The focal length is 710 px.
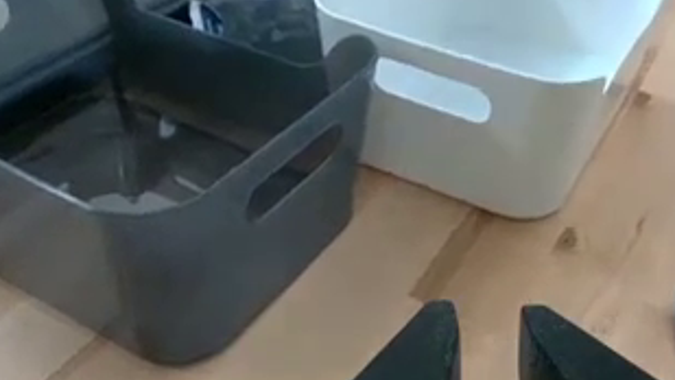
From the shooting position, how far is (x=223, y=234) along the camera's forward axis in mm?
247

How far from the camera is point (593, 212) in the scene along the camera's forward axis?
1.119 ft

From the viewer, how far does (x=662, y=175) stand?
1.191 feet

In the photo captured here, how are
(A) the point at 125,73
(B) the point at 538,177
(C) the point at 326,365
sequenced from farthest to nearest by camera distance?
1. (A) the point at 125,73
2. (B) the point at 538,177
3. (C) the point at 326,365

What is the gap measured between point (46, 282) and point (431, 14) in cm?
27.1

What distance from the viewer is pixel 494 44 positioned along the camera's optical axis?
0.47 meters

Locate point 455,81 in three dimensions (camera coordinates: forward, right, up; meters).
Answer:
(0.311, 0.053, 0.048)

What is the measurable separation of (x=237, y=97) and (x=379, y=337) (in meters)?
0.15

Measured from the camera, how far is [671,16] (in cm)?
50.8

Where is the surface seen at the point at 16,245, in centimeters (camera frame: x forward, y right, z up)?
(27.3, -11.6, -2.1)

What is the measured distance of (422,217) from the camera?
338mm

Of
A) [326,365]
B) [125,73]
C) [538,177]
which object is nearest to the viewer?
[326,365]

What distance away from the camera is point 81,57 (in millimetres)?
405

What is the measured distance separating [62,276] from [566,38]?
339mm

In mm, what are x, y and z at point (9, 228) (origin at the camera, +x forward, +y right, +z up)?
(267, -115, -14)

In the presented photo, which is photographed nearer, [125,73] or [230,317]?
[230,317]

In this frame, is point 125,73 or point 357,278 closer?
point 357,278

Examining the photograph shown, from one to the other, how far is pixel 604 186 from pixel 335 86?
0.491ft

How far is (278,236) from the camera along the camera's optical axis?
0.915 feet

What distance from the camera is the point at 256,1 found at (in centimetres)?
36.0

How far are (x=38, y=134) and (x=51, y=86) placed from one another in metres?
0.03

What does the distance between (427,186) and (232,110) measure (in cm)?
10.8

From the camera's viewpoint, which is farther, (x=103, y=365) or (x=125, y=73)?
(x=125, y=73)
